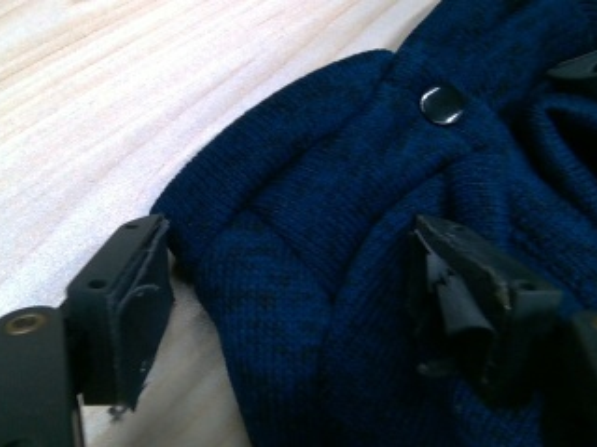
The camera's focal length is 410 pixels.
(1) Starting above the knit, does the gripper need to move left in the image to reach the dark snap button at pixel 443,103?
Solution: no
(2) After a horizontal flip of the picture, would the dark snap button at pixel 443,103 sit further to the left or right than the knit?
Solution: left
